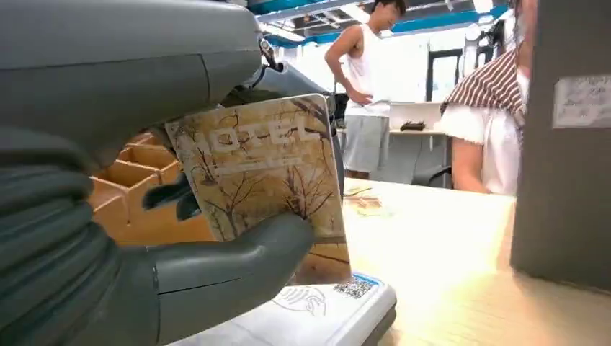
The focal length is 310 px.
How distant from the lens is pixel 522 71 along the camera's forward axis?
2.612 feet

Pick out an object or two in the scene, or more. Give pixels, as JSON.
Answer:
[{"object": "white card reader", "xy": [318, 309]}, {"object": "hotel card", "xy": [263, 173]}]
